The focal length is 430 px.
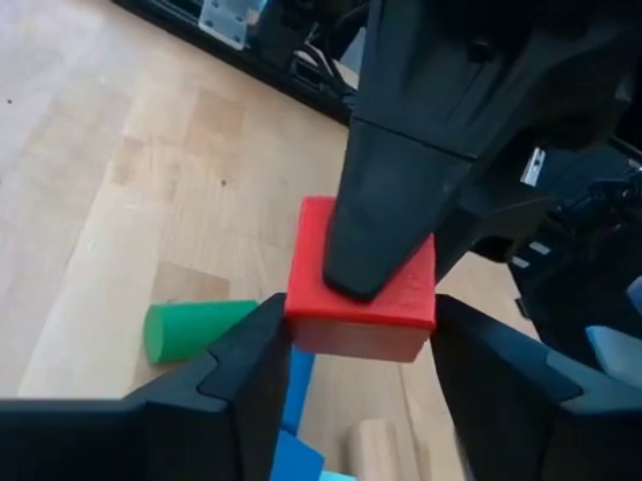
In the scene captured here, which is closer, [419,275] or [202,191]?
[419,275]

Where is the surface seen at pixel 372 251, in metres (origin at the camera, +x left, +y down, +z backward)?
(-0.010, 0.002, -0.088)

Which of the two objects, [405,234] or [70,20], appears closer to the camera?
[405,234]

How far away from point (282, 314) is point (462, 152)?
0.165 ft

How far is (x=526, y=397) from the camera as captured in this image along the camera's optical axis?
6.4cm

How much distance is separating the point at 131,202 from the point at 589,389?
0.282 metres

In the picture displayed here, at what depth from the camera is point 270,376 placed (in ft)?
0.270

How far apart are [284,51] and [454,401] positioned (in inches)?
18.13

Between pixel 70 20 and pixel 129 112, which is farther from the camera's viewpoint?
pixel 70 20

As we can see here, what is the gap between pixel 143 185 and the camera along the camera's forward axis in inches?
11.84

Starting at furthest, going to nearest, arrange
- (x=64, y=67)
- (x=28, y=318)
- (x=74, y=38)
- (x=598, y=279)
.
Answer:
(x=598, y=279)
(x=74, y=38)
(x=64, y=67)
(x=28, y=318)

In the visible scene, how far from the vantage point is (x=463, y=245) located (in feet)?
0.418

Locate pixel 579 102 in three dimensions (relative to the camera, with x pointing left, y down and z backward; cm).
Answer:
(-5.8, -3.1, -9.6)

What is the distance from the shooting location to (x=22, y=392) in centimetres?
18.9

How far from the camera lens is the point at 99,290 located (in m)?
0.237

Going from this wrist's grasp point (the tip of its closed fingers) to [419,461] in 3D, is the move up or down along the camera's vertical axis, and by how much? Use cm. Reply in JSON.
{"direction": "down", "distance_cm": 12.9}

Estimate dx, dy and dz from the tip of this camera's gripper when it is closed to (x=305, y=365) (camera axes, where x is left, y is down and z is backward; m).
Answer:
(0.019, 0.053, -0.142)

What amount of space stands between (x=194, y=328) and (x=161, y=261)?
0.066 meters

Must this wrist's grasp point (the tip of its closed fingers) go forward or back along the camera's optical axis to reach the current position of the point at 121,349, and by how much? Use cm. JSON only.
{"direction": "forward", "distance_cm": 11.5}

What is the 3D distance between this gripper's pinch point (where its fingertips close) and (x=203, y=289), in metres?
0.188

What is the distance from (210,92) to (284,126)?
81 millimetres

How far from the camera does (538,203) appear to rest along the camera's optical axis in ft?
0.449

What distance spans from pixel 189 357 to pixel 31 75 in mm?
236

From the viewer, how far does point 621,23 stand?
0.270 feet

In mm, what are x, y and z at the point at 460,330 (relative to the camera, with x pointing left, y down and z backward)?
(-28, 18, -86)

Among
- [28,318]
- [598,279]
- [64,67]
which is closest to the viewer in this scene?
[28,318]

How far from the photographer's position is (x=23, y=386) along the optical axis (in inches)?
7.46
